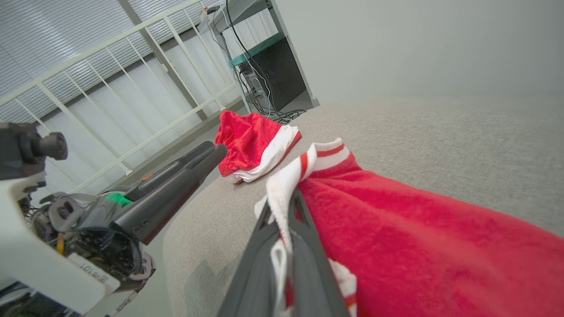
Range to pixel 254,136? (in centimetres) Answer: 38.9 cm
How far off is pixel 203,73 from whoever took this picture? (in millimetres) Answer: 2103 mm
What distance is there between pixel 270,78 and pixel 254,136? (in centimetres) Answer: 123.2 cm
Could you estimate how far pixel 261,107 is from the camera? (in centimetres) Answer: 162.5 cm
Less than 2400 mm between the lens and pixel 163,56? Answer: Yes
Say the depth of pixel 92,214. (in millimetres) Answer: 118 mm
